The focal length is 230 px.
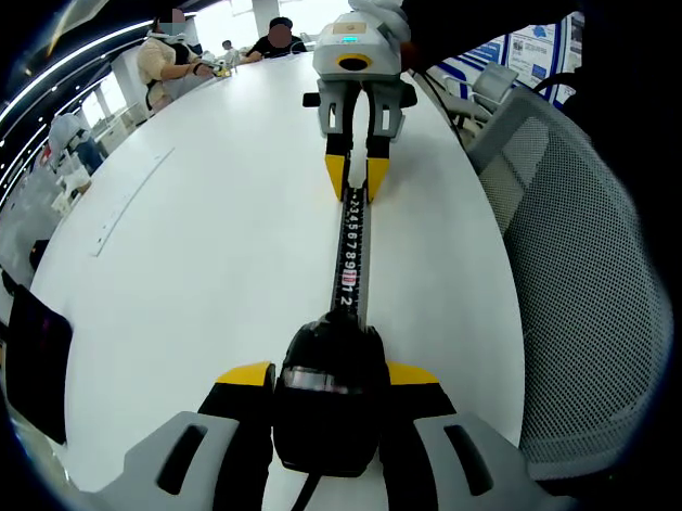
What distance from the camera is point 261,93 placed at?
51.8cm

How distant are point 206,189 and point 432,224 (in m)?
0.294

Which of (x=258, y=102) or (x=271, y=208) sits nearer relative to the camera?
(x=271, y=208)

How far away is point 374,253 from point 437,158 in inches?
7.83

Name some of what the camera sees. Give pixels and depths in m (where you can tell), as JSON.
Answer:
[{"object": "mesh chair", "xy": [578, 266]}, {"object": "case", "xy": [330, 391], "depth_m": 0.077}, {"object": "blade", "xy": [349, 255], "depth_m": 0.201}]

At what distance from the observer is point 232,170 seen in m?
0.293

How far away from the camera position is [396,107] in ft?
0.620

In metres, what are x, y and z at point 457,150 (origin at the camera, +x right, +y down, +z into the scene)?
(0.192, -0.173, 0.315)

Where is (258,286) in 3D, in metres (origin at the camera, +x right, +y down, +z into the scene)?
(-0.073, 0.028, 0.192)

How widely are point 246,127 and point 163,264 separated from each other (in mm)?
316

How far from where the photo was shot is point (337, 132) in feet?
0.689

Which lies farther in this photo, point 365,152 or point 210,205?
point 365,152

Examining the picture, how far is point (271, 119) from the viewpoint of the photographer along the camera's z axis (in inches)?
15.27

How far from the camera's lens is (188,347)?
158mm

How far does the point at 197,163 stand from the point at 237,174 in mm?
118

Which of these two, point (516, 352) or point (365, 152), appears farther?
point (365, 152)

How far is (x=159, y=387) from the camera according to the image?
0.438ft

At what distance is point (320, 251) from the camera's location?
0.692 ft
